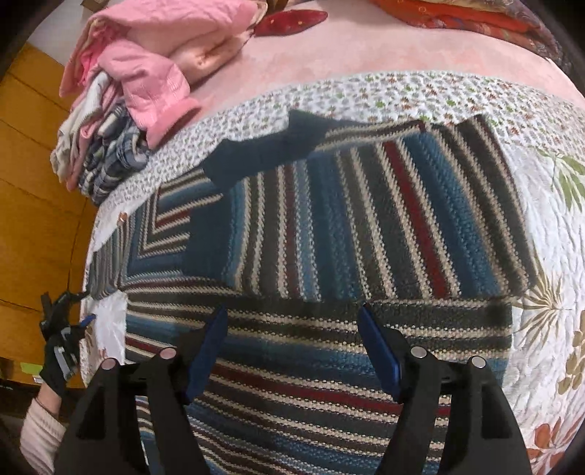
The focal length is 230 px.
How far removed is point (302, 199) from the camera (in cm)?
21.1

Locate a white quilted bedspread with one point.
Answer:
(548, 226)

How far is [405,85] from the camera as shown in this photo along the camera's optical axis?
223 millimetres

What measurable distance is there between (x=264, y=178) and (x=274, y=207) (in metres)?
0.040

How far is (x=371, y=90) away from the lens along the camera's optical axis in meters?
0.244

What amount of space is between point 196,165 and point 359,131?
0.245m

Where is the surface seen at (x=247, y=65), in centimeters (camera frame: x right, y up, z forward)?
(-11.3, 45.7, 41.4)

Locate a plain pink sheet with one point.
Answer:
(365,50)

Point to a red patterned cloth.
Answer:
[288, 18]

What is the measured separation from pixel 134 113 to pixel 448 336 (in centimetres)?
70.4

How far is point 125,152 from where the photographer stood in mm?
384

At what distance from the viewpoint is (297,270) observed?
195 mm

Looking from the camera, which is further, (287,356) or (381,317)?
(287,356)

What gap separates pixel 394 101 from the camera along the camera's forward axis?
223mm

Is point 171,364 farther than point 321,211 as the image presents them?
No

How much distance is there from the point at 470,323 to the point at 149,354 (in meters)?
0.388

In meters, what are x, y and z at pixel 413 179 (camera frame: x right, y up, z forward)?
(0.106, 0.060, 0.170)

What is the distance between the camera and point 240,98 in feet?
1.167

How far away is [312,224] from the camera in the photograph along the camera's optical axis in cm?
20.2

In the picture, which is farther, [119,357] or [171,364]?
[119,357]
